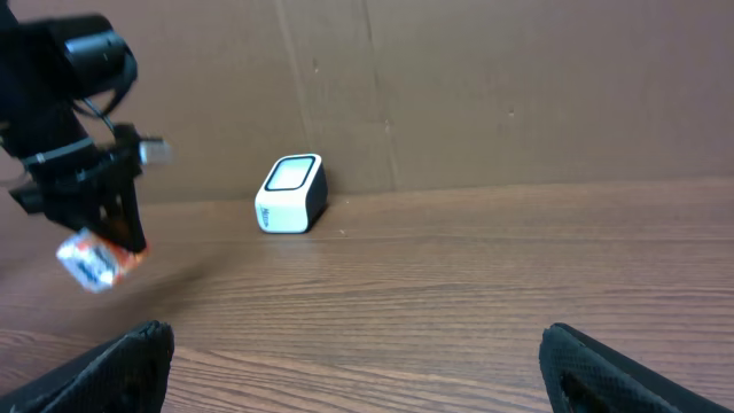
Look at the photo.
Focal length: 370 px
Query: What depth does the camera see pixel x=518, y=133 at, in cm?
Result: 55.4
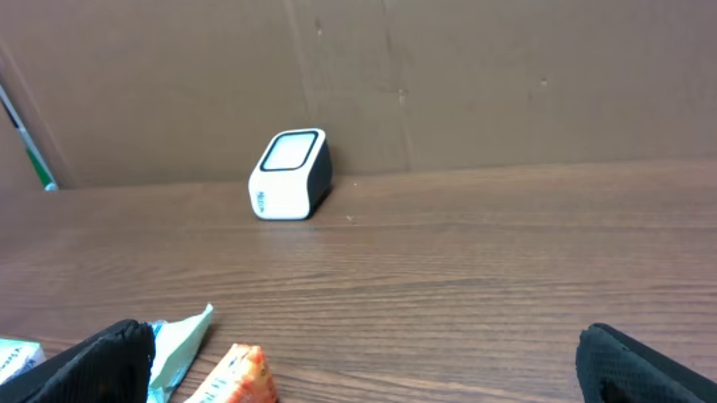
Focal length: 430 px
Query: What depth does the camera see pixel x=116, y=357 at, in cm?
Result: 8.5
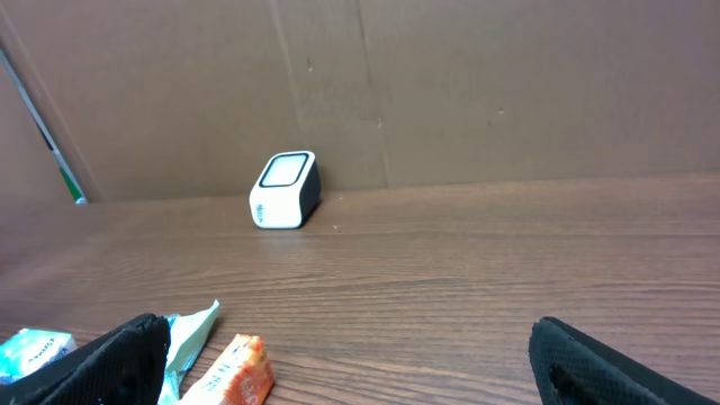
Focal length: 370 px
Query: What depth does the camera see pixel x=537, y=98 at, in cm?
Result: 52.2
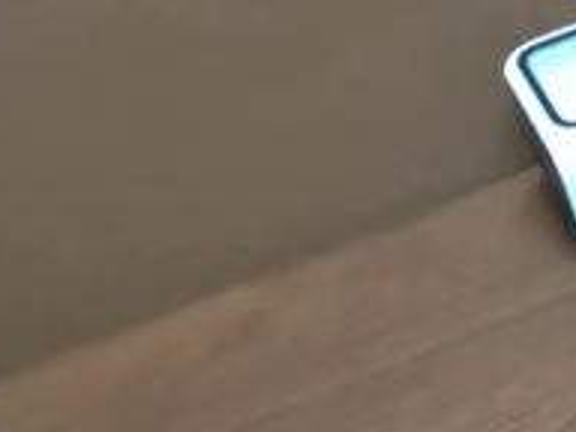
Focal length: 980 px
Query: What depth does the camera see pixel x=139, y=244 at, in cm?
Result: 66.3
